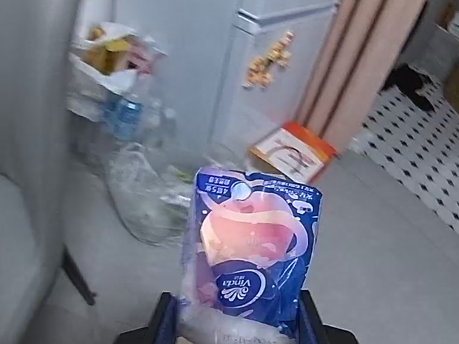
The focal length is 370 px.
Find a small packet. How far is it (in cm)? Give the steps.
Position in the image: (251, 227)
Opposite edges: (183, 256), (305, 276)
Span in the image = sqrt((305 - 183)^2 + (276 - 256)^2) = 124 px
True span ≈ 4.3 cm
Distance from the camera = focal length * true span / span in the image = 370 * 4.3 / 124 = 12.8 cm
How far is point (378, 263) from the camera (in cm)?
114.9
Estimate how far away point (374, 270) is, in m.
1.127
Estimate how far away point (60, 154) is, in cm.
37.6
